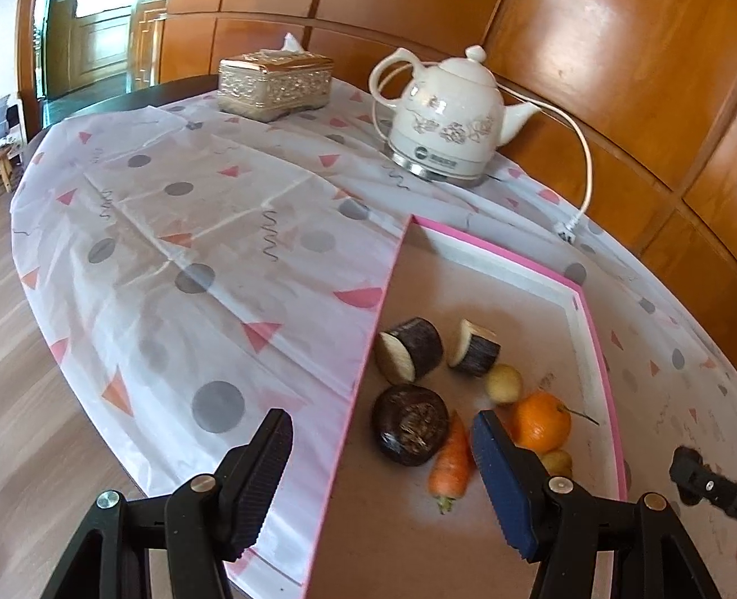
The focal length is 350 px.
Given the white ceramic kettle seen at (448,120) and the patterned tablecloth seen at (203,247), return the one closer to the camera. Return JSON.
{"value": "patterned tablecloth"}

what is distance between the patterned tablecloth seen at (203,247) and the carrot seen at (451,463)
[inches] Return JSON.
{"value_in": 9.2}

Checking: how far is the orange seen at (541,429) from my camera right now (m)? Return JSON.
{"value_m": 0.177}

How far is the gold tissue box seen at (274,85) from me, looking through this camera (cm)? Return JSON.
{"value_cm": 43.0}

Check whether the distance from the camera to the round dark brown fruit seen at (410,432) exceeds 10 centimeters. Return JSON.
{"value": true}

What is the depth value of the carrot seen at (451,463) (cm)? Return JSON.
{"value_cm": 16.0}

